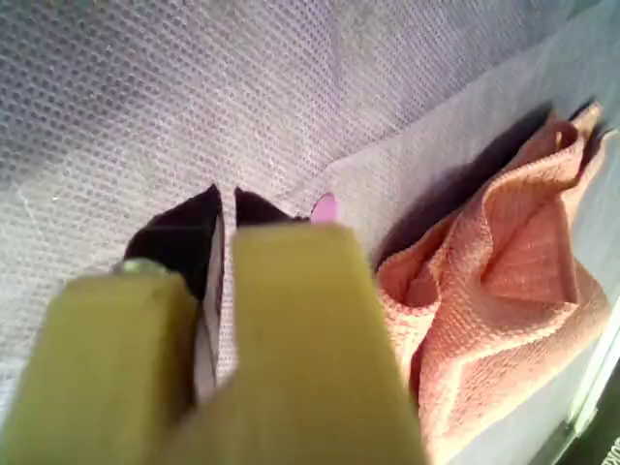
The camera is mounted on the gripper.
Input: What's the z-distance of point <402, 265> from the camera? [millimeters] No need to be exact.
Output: 166
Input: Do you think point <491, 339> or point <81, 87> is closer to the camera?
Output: point <81, 87>
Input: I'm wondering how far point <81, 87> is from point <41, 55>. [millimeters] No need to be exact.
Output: 8
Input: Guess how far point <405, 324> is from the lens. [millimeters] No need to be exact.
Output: 151
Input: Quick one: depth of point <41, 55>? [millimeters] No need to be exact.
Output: 76
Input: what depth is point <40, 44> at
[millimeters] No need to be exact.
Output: 75
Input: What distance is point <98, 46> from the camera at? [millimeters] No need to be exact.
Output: 80
